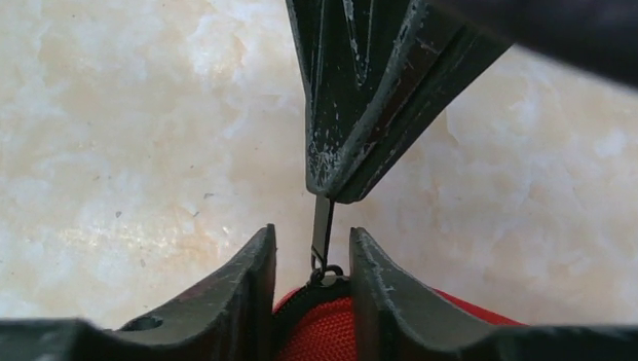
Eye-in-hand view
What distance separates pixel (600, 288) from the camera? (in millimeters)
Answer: 247
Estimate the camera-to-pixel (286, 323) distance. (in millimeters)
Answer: 135
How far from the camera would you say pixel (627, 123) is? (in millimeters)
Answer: 276
